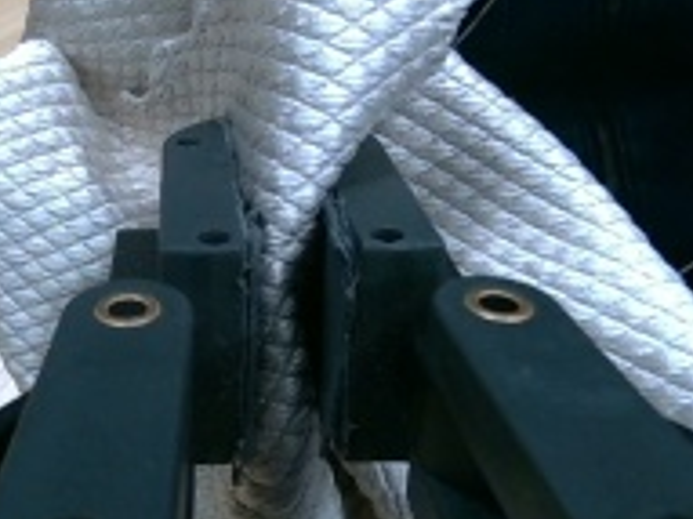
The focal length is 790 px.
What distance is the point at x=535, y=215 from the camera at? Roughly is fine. Approximately 11 cm.
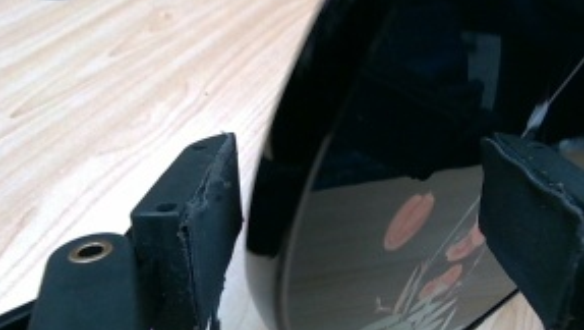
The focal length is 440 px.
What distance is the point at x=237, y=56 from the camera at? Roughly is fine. Approximately 33 cm.
